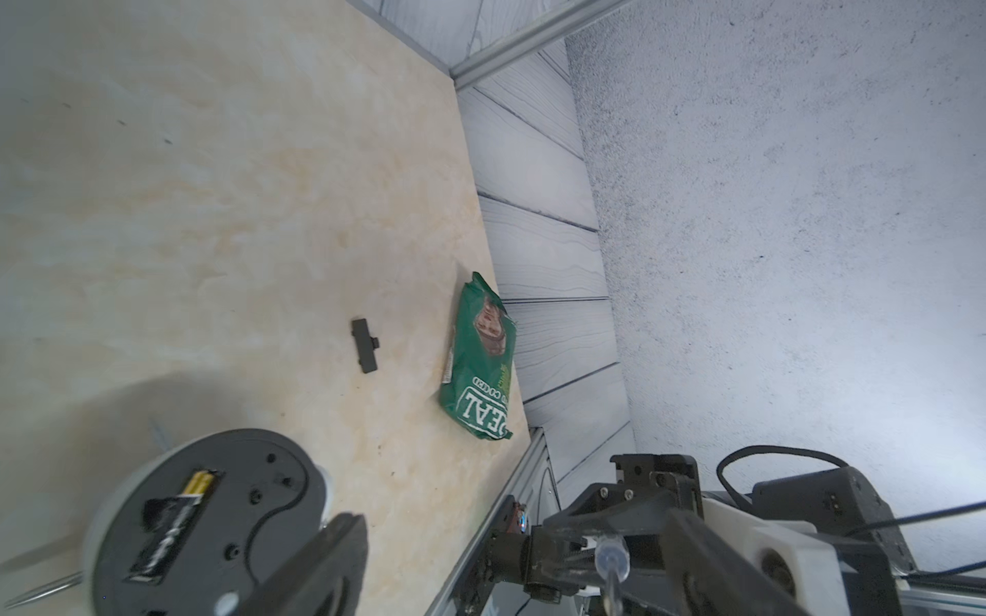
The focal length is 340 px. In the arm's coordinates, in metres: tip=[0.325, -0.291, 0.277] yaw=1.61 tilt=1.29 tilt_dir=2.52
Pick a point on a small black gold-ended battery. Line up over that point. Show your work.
Small black gold-ended battery: pixel (178, 514)
Going straight down, the gripper lands at: (144, 500)
Offset right in the image ≈ 0.017 m
Offset up in the image ≈ -0.008 m
Image right, in the arm's axes = (cos(yaw), sin(yaw)) = (cos(1.61), sin(1.61)) = (-0.039, 0.999)
Image up, in the arm's axes = (-sin(yaw), cos(yaw)) = (-0.999, -0.039)
Move = offset right · image right + offset up · image up = 0.017 · (-0.039, 0.999) + (-0.008) · (-0.999, -0.039) = (0.007, 0.017) m
Goal = tip + move = (0.325, -0.291) + (0.007, 0.017) = (0.332, -0.274) m
Length of the move = √(0.007² + 0.017²) = 0.018 m
Lined up to begin with (within 0.02 m)? 0.018 < 0.02, so yes
